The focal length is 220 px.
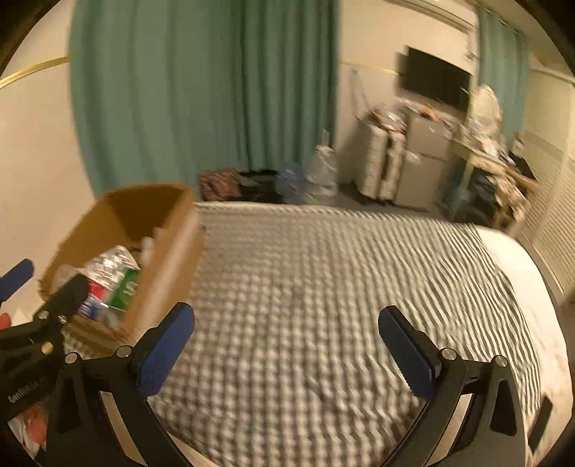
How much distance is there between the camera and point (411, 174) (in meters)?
1.488

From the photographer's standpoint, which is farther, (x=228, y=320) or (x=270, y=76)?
(x=270, y=76)

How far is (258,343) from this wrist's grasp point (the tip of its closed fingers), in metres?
0.191

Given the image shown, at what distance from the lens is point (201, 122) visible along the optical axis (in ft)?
4.214

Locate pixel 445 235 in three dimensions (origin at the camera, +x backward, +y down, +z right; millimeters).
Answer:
(-448, -10, 392)

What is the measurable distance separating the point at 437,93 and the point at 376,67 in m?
0.599

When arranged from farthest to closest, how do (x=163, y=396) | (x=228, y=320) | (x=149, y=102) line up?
1. (x=149, y=102)
2. (x=228, y=320)
3. (x=163, y=396)

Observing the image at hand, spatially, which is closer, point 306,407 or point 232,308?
point 306,407

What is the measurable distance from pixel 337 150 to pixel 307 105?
489mm

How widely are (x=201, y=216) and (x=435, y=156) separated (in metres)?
1.725

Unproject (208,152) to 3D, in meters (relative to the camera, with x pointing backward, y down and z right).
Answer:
(-1.482, -0.644, -0.587)

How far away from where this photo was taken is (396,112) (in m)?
1.396

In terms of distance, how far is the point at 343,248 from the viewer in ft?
1.380

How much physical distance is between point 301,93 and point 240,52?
26.76 inches

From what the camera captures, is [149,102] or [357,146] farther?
[357,146]

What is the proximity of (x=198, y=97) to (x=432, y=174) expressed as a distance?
183.3cm

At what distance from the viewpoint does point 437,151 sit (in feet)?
4.382

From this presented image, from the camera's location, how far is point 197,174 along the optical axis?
136.5 cm

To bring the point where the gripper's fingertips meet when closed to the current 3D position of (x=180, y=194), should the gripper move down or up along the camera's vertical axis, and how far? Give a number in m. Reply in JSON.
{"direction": "up", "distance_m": 0.109}

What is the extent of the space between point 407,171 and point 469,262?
1338mm

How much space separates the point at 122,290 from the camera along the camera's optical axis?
0.232 meters

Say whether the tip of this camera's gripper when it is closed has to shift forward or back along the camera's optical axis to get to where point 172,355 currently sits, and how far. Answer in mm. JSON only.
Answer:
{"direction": "back", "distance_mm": 56}

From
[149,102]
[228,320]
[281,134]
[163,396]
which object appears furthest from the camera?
[281,134]

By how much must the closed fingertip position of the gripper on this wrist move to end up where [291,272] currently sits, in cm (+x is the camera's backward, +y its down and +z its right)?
(-24.9, 2.2, 0.5)

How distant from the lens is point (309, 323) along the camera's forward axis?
1.003 feet

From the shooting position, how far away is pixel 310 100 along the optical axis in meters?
1.642

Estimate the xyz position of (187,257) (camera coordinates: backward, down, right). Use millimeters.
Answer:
(-325, 29, -159)
